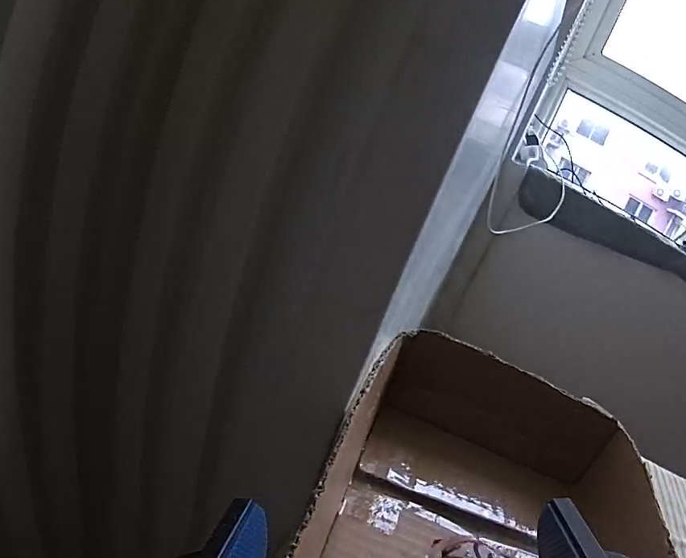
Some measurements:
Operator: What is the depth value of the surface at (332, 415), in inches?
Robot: ~8.0 in.
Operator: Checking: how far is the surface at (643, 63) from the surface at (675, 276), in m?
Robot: ~0.970 m.
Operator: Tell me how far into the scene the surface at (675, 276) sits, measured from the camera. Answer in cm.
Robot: ~68.7 cm.
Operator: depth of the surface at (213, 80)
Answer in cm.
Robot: ~18.9 cm.
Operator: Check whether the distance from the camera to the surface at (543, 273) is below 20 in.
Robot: No.
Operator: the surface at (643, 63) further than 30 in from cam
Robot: Yes.
